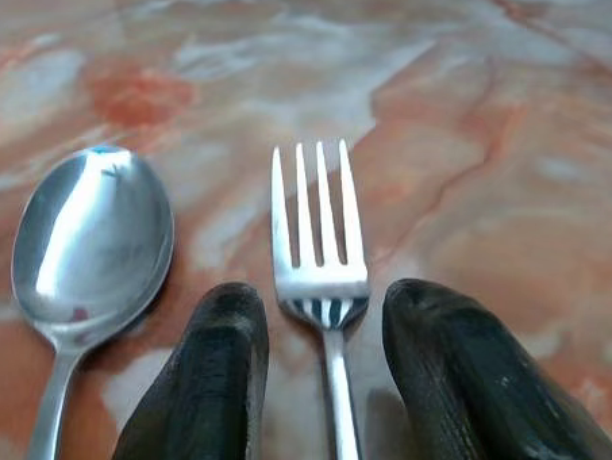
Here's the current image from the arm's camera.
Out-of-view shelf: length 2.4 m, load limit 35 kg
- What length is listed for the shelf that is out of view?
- The shelf's listed length is 2.4 m.
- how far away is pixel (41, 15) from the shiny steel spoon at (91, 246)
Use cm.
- 20.6 cm.
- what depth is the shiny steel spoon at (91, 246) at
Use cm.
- 12.7 cm.
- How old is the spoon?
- Can't tell from the photo.
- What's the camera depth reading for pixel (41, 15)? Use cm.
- 27.7 cm.
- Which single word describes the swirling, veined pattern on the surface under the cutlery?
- Marbled
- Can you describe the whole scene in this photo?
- A shiny metal spoon and a four-tined metal fork lie on a reddish, white and grey patterned surface. Two dark gripper fingers reach in from the bottom edge, one on each side of the fork's handle.
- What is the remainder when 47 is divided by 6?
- The remainder is 5.
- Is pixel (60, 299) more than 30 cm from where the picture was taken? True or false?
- False.
